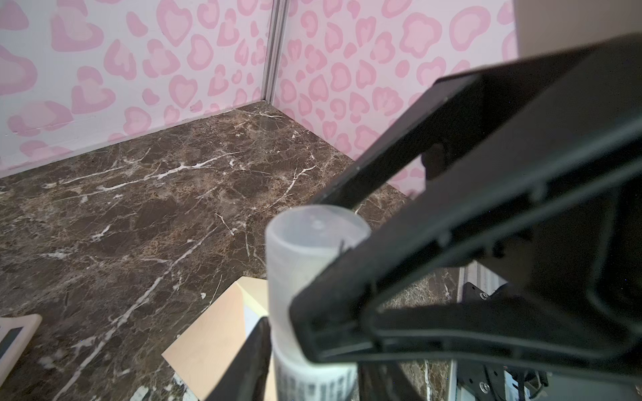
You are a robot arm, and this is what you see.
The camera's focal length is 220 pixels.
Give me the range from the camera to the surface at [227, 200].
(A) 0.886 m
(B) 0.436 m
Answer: B
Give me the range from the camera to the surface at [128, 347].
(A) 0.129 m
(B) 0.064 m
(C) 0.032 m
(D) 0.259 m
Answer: D
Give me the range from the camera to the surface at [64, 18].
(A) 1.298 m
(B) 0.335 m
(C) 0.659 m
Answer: B
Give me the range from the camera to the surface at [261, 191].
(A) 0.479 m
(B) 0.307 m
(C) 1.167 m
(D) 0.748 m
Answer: A
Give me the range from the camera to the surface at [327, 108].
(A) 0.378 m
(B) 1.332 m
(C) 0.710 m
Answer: C
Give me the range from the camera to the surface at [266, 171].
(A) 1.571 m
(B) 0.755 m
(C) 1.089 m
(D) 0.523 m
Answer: D
